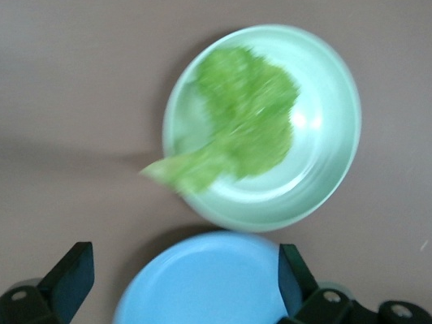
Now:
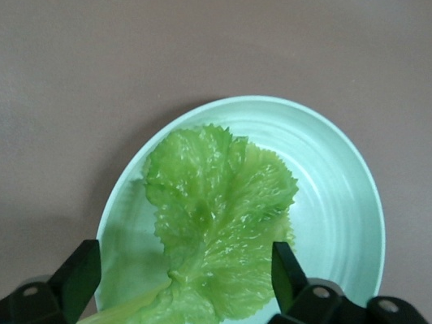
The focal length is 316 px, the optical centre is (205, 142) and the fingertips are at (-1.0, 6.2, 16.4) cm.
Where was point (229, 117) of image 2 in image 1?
[251, 41]
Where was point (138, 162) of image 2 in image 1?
[189, 70]
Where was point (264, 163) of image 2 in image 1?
[274, 75]
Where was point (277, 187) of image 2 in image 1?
[282, 92]
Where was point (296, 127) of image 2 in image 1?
[299, 50]
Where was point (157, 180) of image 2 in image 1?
[203, 82]
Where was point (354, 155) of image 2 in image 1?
[340, 73]
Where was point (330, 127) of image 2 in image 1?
[323, 51]
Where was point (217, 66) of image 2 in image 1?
[244, 4]
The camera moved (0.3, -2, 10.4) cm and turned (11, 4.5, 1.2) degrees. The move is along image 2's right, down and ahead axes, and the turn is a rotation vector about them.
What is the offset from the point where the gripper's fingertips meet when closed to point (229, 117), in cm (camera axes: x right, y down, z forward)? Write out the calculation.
Same point in image 1: (251, 41)
Lens distortion: small
Without the rotation = (251, 41) rotated by (-11, -4.5, -1.2) degrees = (223, 105)
Disparity in y = 105 - 117 = -12 px
Pixels from centre = 105 - 142 = -37 px
Depth = (focal length * move down - pixels from centre * move ahead) / disparity = (316 * (-2) - (-37) * 10.4) / (-12) = (-632 - (-384.8)) / (-12) = -247.2 / (-12) = 20.6 cm
Right of the camera = (x - centre x) * depth / focal length = (229 - 205) * 20.6 / 316 = 1.6 cm
Down from the camera = (y - centre y) * depth / focal length = (117 - 142) * 20.6 / 316 = -1.6 cm
From the fingertips = (right, down, depth) - fingertips = (1.6, -1.6, 20.6) - (-1.0, 6.2, 16.4) = (2.6, -7.8, 4.2) cm
If I closed now, would that point be between the fingertips? no
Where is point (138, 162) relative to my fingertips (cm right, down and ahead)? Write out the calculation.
Same point in image 1: (189, 70)
Lens distortion: small
Without the rotation = (189, 70) rotated by (-11, -4.5, -1.2) degrees = (164, 132)
Disparity in y = 132 - 162 = -30 px
Pixels from centre = 132 - 142 = -10 px
Depth = (focal length * move down - pixels from centre * move ahead) / disparity = (316 * (-2) - (-10) * 10.4) / (-30) = (-632 - (-104)) / (-30) = -528 / (-30) = 17.6 cm
Right of the camera = (x - centre x) * depth / focal length = (138 - 205) * 17.6 / 316 = -3.7 cm
Down from the camera = (y - centre y) * depth / focal length = (162 - 142) * 17.6 / 316 = 1.1 cm
From the fingertips = (right, down, depth) - fingertips = (-3.7, 1.1, 17.6) - (-1.0, 6.2, 16.4) = (-2.7, -5.1, 1.2) cm
If I closed now, would that point be between the fingertips? no
